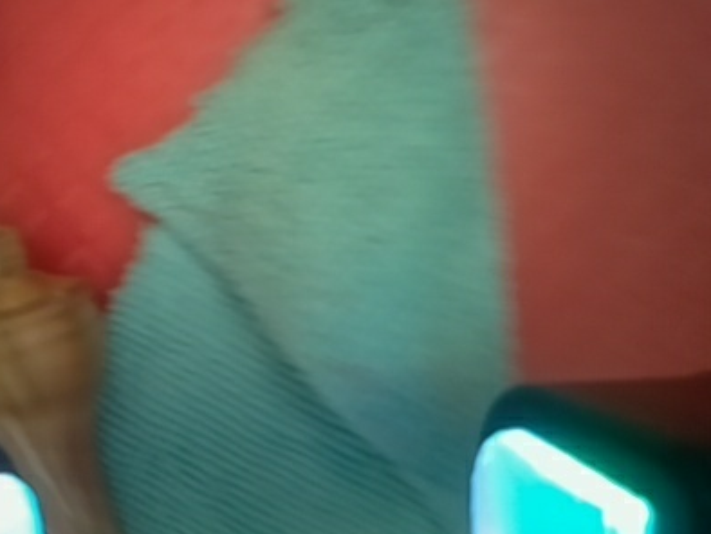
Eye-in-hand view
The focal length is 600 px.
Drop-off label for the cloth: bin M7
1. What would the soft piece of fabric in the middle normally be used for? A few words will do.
probably wiping or cleaning
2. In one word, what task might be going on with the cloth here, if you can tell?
Unclear
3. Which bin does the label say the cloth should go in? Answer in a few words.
bin M7
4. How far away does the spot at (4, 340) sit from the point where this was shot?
roughly 7.5 centimetres
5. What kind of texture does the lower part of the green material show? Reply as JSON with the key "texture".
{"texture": "fine ribbed lines"}
